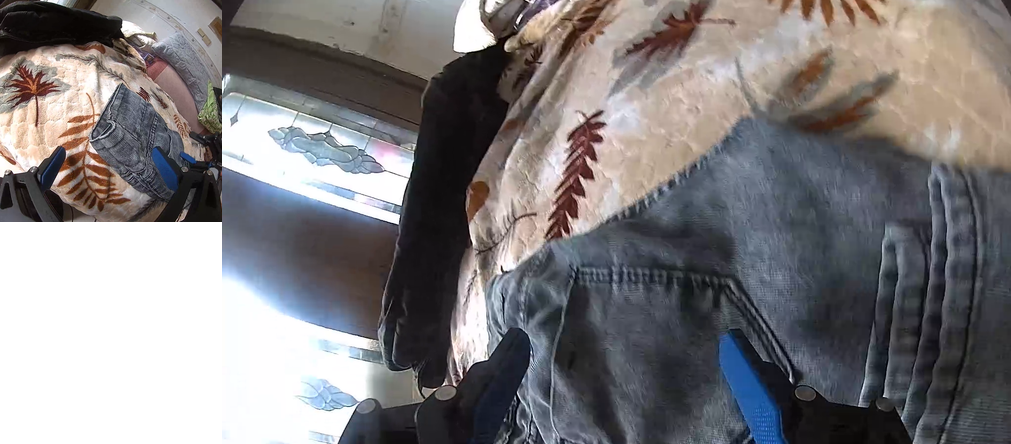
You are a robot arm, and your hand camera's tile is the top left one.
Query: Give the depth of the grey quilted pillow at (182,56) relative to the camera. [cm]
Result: 52.2 cm.
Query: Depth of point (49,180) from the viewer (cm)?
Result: 5.9 cm.
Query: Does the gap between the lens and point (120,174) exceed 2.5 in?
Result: Yes.
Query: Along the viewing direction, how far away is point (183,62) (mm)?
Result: 531 mm.
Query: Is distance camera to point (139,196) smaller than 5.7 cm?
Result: No.
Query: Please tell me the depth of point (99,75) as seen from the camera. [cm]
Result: 24.8 cm.
